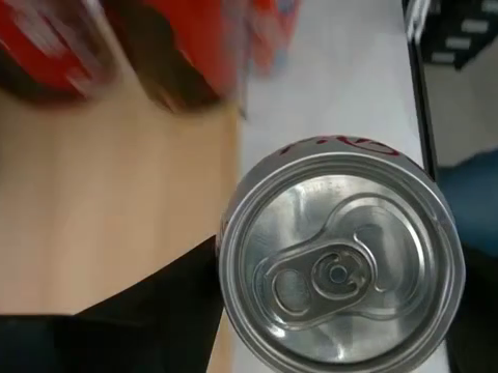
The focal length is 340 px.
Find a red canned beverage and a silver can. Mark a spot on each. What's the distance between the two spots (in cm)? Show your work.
Red canned beverage: pixel (31, 39), depth: about 14.3 cm
Silver can: pixel (340, 258), depth: about 8.0 cm
Offset across the image: about 14.8 cm
Depth offset = 14.3 - 8.0 = 6.3 cm
Distance = sqrt(offset across the image^2 + depth offset^2) = sqrt(14.8^2 + 6.3^2) = 16.1 cm
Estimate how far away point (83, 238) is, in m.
0.186
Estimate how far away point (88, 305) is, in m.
0.179
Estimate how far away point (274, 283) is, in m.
0.081
